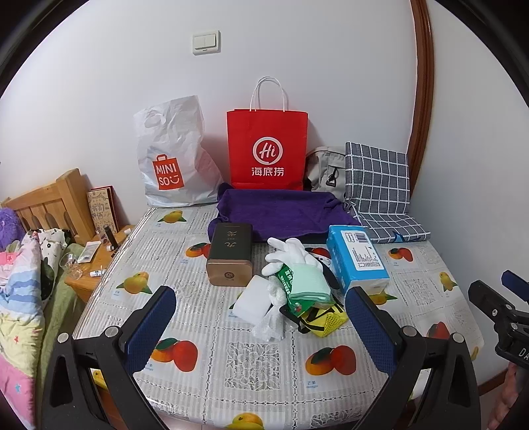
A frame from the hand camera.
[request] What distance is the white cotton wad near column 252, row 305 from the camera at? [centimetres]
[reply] 29.9 centimetres
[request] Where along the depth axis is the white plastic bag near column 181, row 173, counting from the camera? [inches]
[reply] 19.6 inches
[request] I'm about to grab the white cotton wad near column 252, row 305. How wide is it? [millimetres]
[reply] 50 millimetres
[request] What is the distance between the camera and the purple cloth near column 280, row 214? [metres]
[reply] 0.565 metres
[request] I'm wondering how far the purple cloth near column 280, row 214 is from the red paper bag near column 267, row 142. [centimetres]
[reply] 20.7 centimetres
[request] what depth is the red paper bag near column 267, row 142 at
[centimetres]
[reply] 53.7 centimetres
